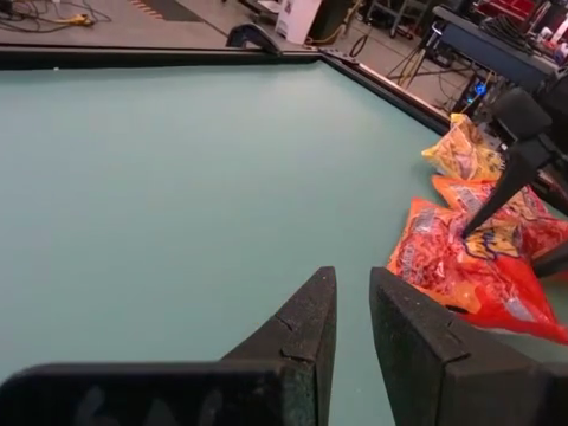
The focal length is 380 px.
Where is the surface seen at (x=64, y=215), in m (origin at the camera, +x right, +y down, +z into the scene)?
(-0.126, 0.002, 0.232)

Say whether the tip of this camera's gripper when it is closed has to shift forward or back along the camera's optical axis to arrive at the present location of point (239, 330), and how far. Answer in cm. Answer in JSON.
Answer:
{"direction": "forward", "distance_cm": 10.2}

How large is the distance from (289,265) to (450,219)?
0.154 meters

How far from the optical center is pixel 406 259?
0.908ft

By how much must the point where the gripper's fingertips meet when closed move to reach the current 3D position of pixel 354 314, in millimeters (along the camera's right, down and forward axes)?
(26, 45, 137)

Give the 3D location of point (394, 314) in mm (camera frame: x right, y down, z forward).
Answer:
(23, 21, 79)

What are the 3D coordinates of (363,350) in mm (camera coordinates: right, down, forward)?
(48, 82, 224)

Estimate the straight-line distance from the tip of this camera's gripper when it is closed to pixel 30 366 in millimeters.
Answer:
144

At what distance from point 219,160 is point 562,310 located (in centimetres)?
33.9

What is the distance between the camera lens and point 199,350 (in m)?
0.194

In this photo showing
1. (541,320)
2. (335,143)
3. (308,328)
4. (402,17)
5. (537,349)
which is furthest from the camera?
(402,17)

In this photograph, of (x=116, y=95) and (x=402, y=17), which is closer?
(x=116, y=95)

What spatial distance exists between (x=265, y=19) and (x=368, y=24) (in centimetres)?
175.5

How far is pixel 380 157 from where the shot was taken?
44.8 cm

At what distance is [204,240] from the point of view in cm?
25.3

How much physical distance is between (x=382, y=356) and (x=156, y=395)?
6.5 cm

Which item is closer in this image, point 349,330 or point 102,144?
point 349,330

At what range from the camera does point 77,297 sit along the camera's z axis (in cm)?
19.6

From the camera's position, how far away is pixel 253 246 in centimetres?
26.3

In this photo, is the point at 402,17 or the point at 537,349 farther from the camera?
the point at 402,17

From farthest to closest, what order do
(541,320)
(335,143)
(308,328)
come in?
1. (335,143)
2. (541,320)
3. (308,328)

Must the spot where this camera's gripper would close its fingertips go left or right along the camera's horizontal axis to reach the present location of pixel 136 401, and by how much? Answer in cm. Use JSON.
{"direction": "left", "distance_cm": 3.4}

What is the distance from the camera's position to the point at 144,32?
117.28 inches

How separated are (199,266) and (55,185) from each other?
0.342ft

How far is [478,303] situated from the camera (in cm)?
23.7

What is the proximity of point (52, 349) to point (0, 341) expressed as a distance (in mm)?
20

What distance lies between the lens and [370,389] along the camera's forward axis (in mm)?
206
